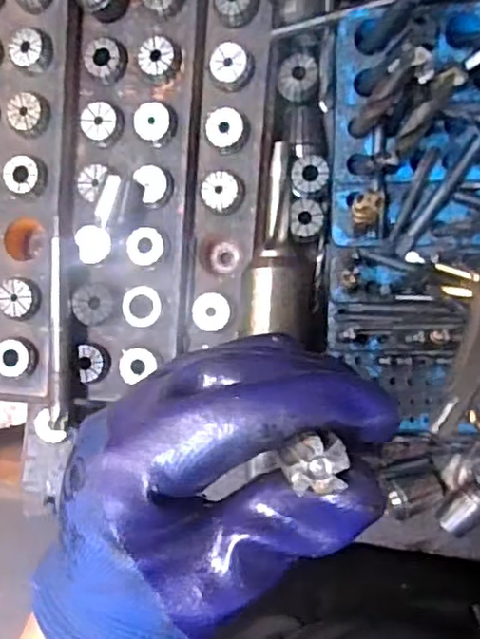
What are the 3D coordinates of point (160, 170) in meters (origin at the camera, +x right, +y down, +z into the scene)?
(-0.060, -0.108, 0.483)

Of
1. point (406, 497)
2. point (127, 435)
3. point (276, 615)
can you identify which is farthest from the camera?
point (406, 497)

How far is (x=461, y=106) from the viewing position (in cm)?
47.5

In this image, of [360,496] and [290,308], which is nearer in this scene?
[360,496]

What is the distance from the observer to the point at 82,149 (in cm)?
49.9

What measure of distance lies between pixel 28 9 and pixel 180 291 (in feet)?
0.760

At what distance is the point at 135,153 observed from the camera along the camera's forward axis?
19.54 inches

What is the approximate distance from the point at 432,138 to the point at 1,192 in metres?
0.316

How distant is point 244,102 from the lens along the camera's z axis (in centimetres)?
50.1

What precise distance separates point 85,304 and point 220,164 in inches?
5.76

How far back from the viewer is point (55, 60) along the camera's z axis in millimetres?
485

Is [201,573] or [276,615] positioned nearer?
[201,573]

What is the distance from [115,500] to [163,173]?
0.334m

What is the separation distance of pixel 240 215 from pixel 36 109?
0.168 m

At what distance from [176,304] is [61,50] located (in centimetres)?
20.2

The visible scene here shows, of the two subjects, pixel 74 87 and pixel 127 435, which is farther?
pixel 74 87

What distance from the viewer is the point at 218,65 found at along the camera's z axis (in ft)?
1.609

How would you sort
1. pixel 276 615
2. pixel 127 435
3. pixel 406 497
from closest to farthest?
pixel 127 435 < pixel 276 615 < pixel 406 497

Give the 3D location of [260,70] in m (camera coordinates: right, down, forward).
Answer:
(0.014, -0.181, 0.501)

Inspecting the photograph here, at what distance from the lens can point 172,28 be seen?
49.0 cm

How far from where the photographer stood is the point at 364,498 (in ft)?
0.646

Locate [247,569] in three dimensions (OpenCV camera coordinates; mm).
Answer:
(2, 81, 202)

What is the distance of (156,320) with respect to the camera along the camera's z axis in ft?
1.601
